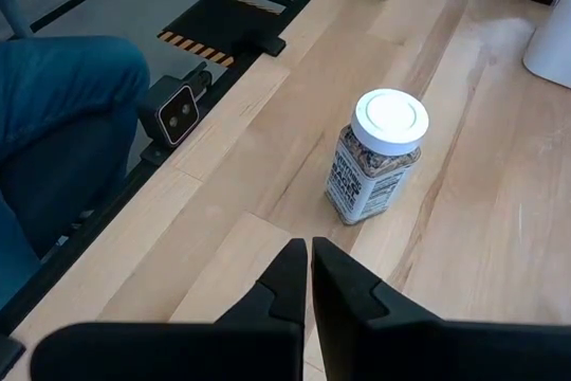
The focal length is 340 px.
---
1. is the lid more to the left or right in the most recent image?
right
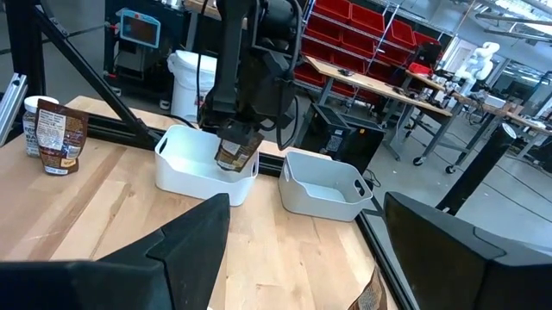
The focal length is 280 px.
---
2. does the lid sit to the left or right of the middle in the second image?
left
